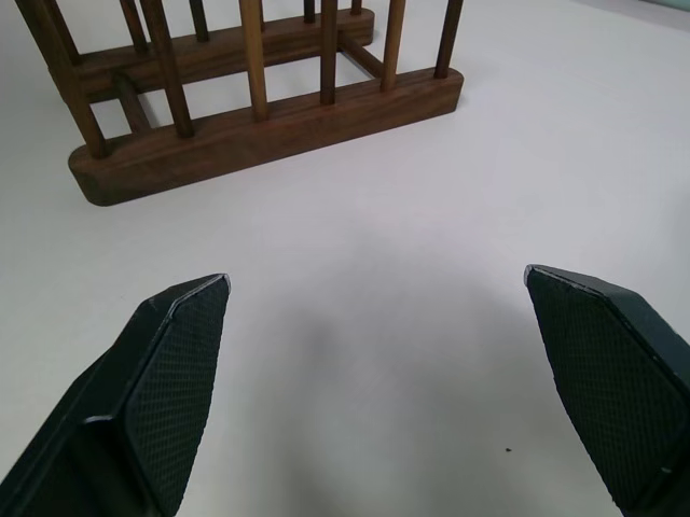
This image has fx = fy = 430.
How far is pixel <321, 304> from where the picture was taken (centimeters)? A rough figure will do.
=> Looks like 16 cm.
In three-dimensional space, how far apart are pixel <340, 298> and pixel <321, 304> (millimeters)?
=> About 7 mm.
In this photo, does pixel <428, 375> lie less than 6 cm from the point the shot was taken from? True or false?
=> False.
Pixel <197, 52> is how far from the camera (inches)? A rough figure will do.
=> That's 11 in.
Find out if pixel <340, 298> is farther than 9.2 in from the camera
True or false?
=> False.
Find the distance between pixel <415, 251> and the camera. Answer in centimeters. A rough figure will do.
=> About 18 cm from the camera.
